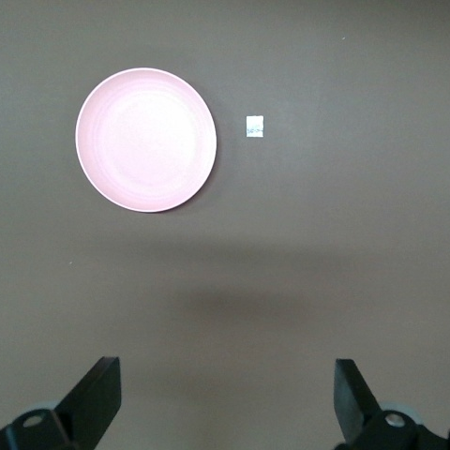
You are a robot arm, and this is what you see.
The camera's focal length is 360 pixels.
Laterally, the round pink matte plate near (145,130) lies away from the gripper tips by 0.143 m to the left.
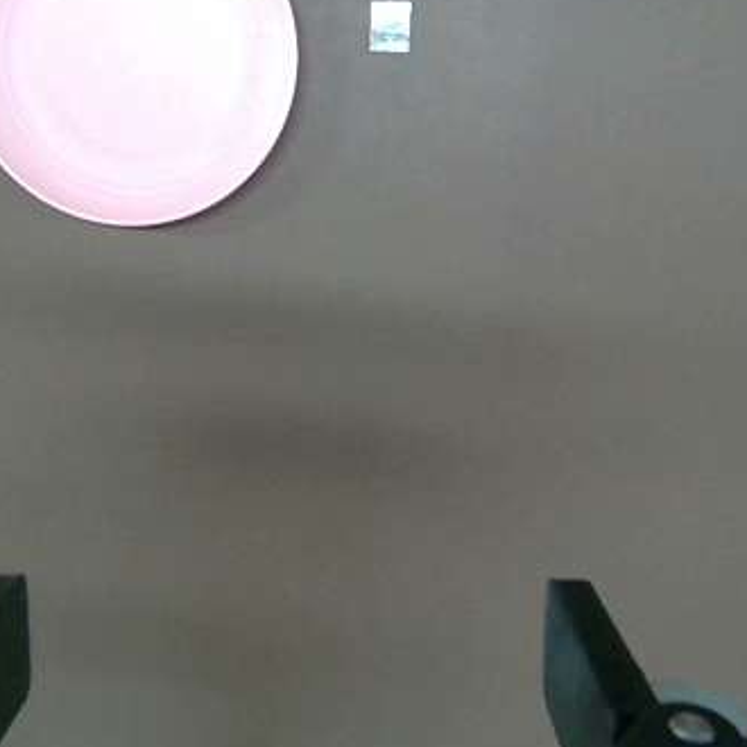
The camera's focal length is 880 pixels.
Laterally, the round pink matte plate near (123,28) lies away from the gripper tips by 0.122 m to the left.
